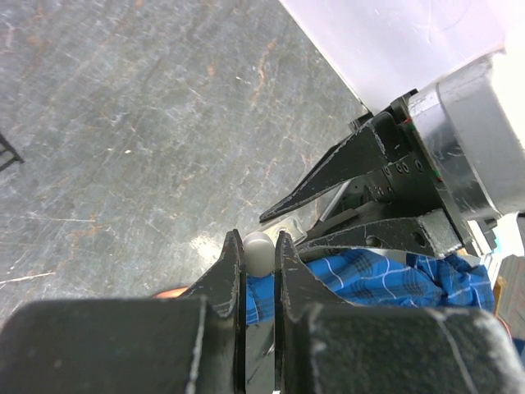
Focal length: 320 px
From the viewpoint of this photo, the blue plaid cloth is 0.641 metres away.
